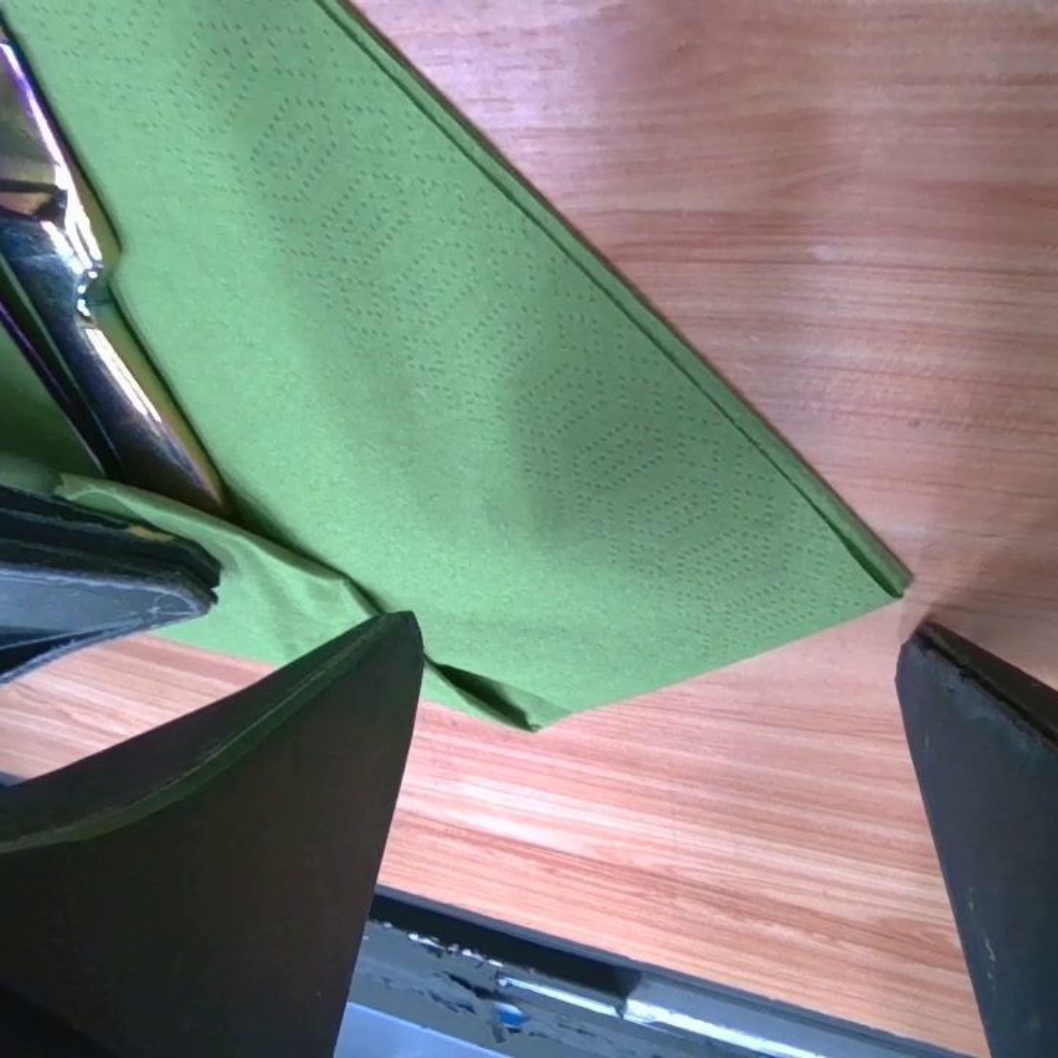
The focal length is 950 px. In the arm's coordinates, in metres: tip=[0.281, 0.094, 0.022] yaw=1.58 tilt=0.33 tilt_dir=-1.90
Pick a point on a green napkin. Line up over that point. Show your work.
Green napkin: pixel (481, 438)
Where the gripper would land: (685, 584)
Offset right in the picture ≈ -0.033 m
Offset up in the picture ≈ 0.023 m
Picture right, in the arm's axes = (cos(yaw), sin(yaw)) = (cos(1.58), sin(1.58)) = (-0.009, 1.000)
Picture up, in the arm's axes = (-sin(yaw), cos(yaw)) = (-1.000, -0.009)
Move = offset right × picture right + offset up × picture up = -0.033 × (-0.009, 1.000) + 0.023 × (-1.000, -0.009) = (-0.023, -0.033) m
New position = tip + move = (0.281, 0.094) + (-0.023, -0.033) = (0.258, 0.061) m
Distance to move = √((-0.023)² + (-0.033)²) = 0.040 m
Lined up already (within 0.02 m)? 0.040 ≥ 0.02, so no
